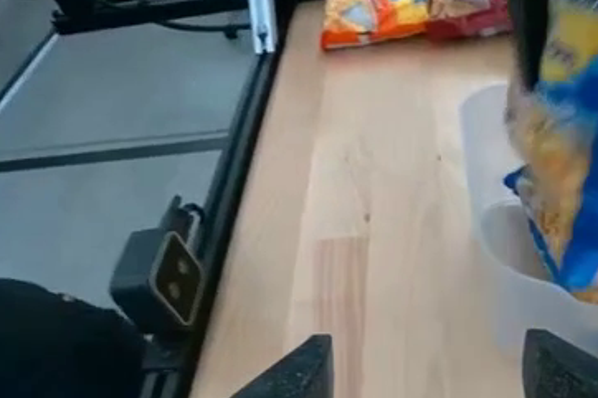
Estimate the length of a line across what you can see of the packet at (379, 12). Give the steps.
True size ~ 9.5 cm
Endpoints: (326, 12), (427, 12)
Size in the image = 427 - 326 = 101 px
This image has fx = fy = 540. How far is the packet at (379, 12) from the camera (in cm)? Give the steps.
Distance = focal length * true size / size in the image = 540 * 9.5 / 101 = 50.8 cm
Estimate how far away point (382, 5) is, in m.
0.493
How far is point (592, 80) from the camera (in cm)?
18.1
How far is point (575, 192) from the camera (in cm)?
21.8
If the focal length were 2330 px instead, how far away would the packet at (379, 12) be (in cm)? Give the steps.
Distance = focal length * true size / size in the image = 2330 * 9.5 / 101 = 219.2 cm
